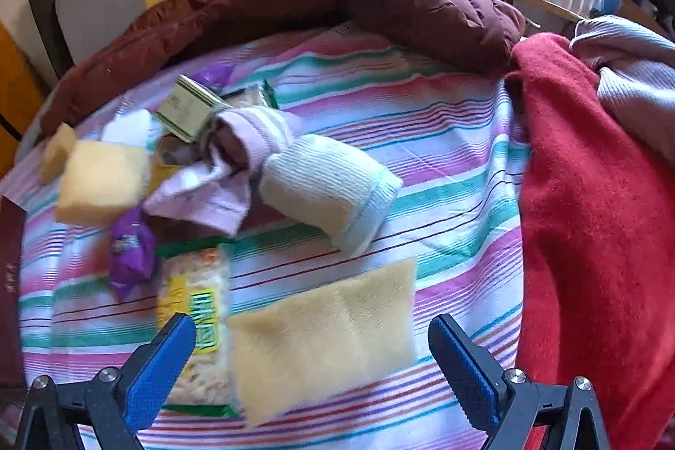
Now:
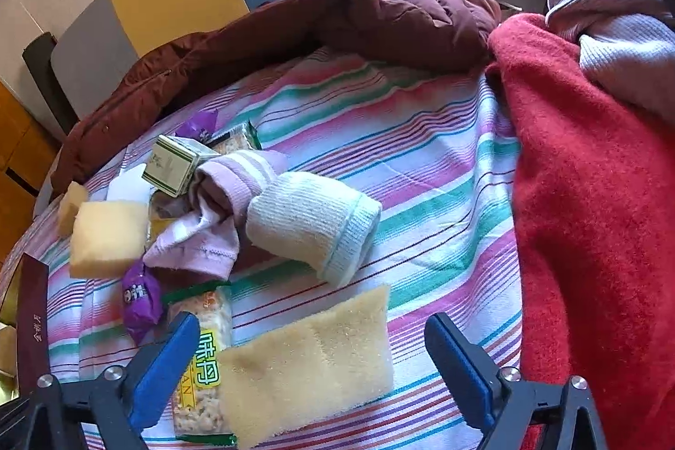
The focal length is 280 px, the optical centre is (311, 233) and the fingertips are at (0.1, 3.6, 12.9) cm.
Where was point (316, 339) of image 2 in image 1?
[344, 306]
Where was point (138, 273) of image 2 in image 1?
[133, 222]
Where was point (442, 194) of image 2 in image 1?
[454, 182]
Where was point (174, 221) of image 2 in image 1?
[181, 168]
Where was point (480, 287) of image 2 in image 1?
[487, 275]
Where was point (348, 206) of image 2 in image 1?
[374, 177]
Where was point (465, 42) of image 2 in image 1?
[492, 46]
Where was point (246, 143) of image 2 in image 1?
[261, 101]
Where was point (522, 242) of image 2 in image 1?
[527, 240]
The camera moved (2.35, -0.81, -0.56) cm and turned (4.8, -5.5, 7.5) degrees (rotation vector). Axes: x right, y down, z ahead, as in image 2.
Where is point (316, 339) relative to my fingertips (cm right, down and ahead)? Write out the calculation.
Match in image 1: (344, 306)
Lens distortion: small
Without the rotation = (344, 306) rotated by (-4.8, 5.5, -7.5) degrees = (384, 326)
Parallax in x = 384 - 316 = 68 px
Pixels from centre = 384 - 311 = 73 px
Depth = (focal length · move right - pixels from centre · move ahead) / parallax = (280 · 2.35 - 73 · (-0.56)) / 68 = (658 - (-40.88)) / 68 = 698.88 / 68 = 10.3 cm
Right of the camera ≈ 0.2 cm
Down from the camera ≈ 4.1 cm
From the fingertips = (right, down, depth) - fingertips = (0.2, 4.1, 10.3) - (0.1, 3.6, 12.9) = (0.1, 0.5, -2.6) cm
If I closed now, would that point be between the fingertips? maybe
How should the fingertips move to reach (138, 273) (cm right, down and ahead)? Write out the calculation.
Match in image 1: (133, 222)
Lens distortion: significant, but it mostly cancels in the depth
Without the rotation = (133, 222) rotated by (-4.8, 5.5, -7.5) degrees = (170, 266)
Parallax in x = 170 - 138 = 32 px
Pixels from centre = 170 - 311 = -141 px
Depth = (focal length · move right - pixels from centre · move ahead) / parallax = (280 · 2.35 - (-141) · (-0.56)) / 32 = (658 - 78.96) / 32 = 579.04 / 32 = 18.1 cm
Right of the camera ≈ -13.1 cm
Down from the camera ≈ 3.0 cm
From the fingertips = (right, down, depth) - fingertips = (-13.1, 3.0, 18.1) - (0.1, 3.6, 12.9) = (-13.2, -0.6, 5.2) cm
If I closed now, would that point be between the fingertips? no
